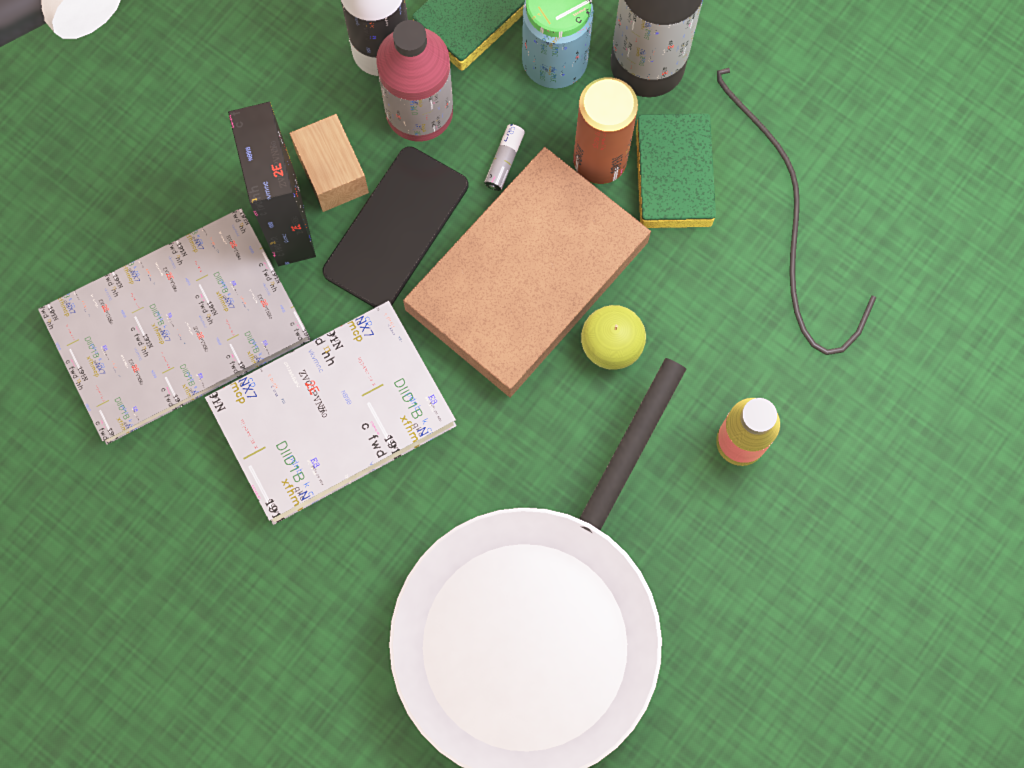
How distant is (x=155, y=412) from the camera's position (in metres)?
1.40

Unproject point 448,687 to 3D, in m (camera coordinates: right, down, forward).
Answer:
(-0.057, 0.274, 1.351)

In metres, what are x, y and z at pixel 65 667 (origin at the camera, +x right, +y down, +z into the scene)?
(-0.405, 0.257, 1.358)

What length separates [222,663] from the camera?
4.461 feet

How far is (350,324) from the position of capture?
141.4 centimetres

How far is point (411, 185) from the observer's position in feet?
4.82

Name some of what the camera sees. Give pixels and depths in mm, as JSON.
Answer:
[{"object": "box", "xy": [271, 183], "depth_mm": 1296}]

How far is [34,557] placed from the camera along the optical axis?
1383 millimetres

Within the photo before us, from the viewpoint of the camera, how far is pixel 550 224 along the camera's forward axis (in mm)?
1432

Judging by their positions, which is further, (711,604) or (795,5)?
(795,5)

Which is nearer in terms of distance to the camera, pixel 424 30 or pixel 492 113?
pixel 424 30

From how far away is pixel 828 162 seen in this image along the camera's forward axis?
148.5cm

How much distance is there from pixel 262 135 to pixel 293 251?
151 mm

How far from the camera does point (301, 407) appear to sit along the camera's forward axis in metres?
1.39

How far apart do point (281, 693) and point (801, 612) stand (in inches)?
18.87

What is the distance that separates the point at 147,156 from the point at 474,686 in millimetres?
611

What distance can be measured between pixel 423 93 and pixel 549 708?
1.884 ft
